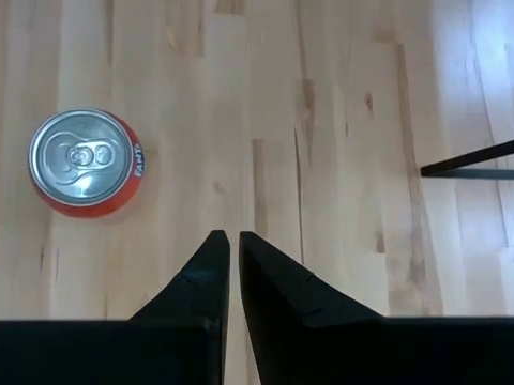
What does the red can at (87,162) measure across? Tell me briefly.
roughly 2.4 inches
